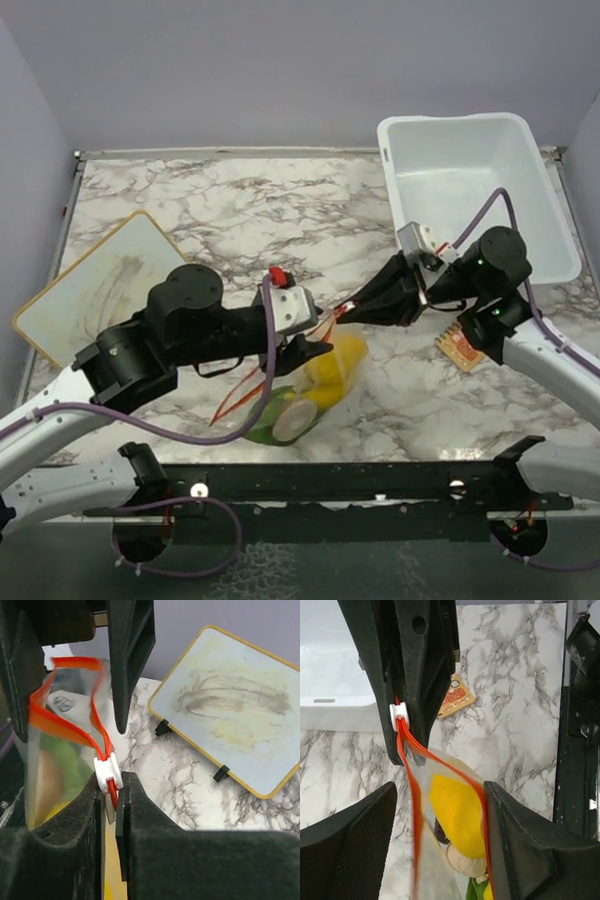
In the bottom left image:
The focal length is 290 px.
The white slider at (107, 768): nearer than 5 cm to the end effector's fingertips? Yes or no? Yes.
